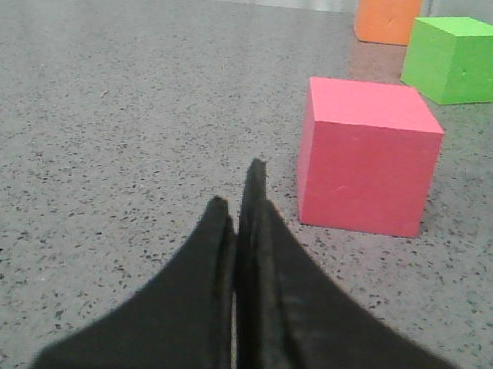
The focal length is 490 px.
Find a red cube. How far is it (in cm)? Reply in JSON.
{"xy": [371, 135], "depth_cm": 23.0}
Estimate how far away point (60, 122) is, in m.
0.34
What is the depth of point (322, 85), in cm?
27.4
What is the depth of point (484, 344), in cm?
19.3
